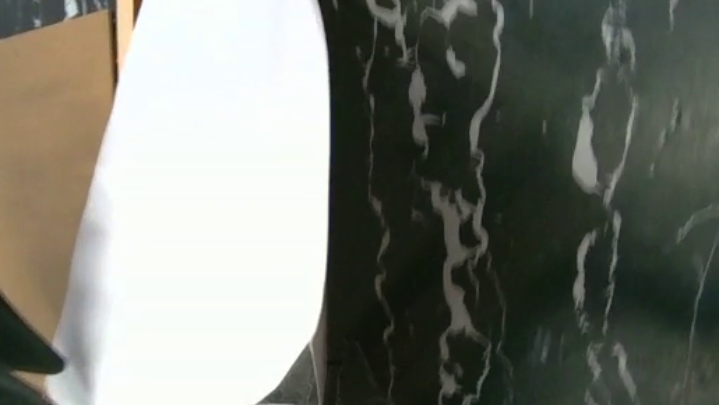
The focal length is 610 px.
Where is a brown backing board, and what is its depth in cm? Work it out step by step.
Position in the image: (17, 95)
Endpoints: (12, 38), (57, 323)
Apparent size = sqrt((57 - 12)**2 + (323 - 38)**2) = 289 px
Actual size ~ 20.9 cm
Distance = focal length * actual size / apparent size = 610 * 20.9 / 289 = 44.1 cm
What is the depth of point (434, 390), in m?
0.266
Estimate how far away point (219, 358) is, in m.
0.325
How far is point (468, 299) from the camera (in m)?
0.250
